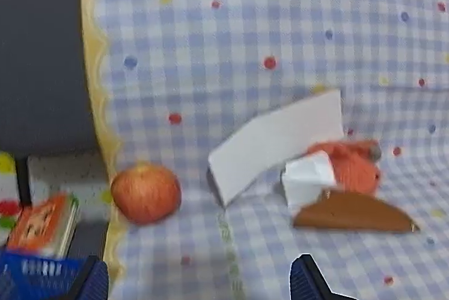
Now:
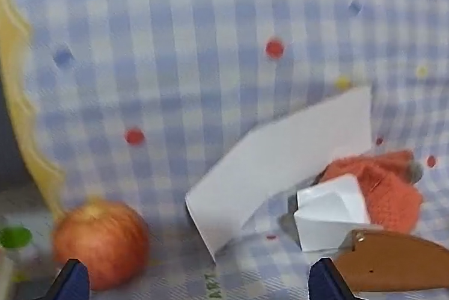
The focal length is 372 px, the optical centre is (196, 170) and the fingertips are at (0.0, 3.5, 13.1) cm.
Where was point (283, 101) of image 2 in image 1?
[275, 98]
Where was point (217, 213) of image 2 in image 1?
[228, 175]
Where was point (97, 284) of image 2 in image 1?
[143, 218]
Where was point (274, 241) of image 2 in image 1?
[268, 198]
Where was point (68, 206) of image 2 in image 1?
[122, 166]
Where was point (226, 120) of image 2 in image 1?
[236, 110]
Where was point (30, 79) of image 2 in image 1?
[106, 76]
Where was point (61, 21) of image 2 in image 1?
[130, 38]
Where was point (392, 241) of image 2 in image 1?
[351, 197]
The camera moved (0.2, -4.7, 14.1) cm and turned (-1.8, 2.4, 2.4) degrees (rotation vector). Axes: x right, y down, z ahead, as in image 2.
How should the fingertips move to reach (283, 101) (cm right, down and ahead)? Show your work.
Match in image 1: (275, 98)
Lens distortion: small
With the camera's turn undone = (275, 98) rotated by (1.8, -2.4, -2.4) degrees = (256, 83)
Disparity in x = 256 - 283 = -27 px
Pixels from centre = 256 - 196 = 60 px
Depth = (focal length · move right - pixels from centre · move ahead) / disparity = (372 · 0.2 - 60 · 14.1) / (-27) = (74.4 - 846) / (-27) = -771.6 / (-27) = 28.6 cm
Right of the camera ≈ 6.9 cm
Down from the camera ≈ -5.4 cm
From the fingertips = (right, down, depth) - fingertips = (6.9, -5.4, 28.6) - (0.0, 3.5, 13.1) = (6.9, -8.9, 15.5) cm
Between the fingers? no
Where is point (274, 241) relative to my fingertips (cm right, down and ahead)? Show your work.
Match in image 1: (268, 198)
Lens distortion: small
With the camera's turn undone = (268, 198) rotated by (1.8, -2.4, -2.4) degrees = (253, 183)
Disparity in y = 183 - 241 = -58 px
Pixels from centre = 183 - 170 = 13 px
Depth = (focal length · move down - pixels from centre · move ahead) / disparity = (372 · (-4.7) - 13 · 14.1) / (-58) = (-1748.4 - 183.3) / (-58) = -1931.7 / (-58) = 33.3 cm
Right of the camera ≈ 7.1 cm
Down from the camera ≈ 6.6 cm
From the fingertips = (right, down, depth) - fingertips = (7.1, 6.6, 33.3) - (0.0, 3.5, 13.1) = (7.1, 3.1, 20.2) cm
Between the fingers? no
